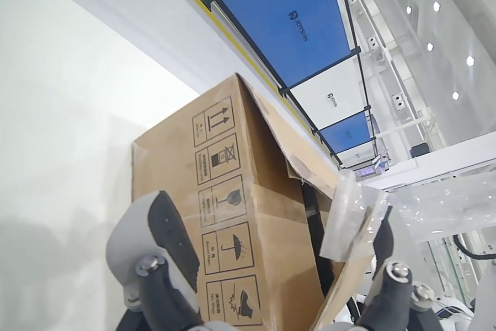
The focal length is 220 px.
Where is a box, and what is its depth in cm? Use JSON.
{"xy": [232, 164], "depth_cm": 17.5}
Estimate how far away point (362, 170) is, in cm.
691.5
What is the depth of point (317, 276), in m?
0.204
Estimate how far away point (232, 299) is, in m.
0.157
